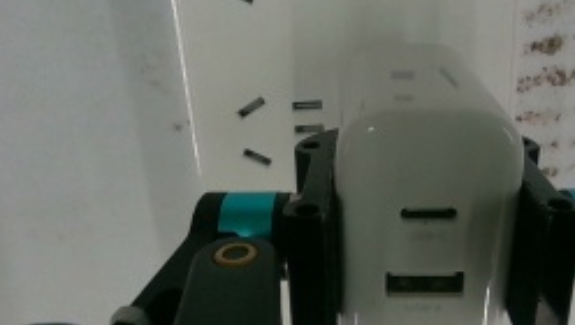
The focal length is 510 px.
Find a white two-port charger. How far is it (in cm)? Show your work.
Location: (430, 152)
Edge pixels: (341, 205), (513, 205)
Span in the image = 513 - 341 = 172 px
Real span: about 2.8 cm
Depth = focal length * real span / span in the image = 510 * 2.8 / 172 = 8.3 cm
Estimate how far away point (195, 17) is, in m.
0.121
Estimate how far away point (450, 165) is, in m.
0.079
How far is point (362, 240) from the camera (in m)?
0.083
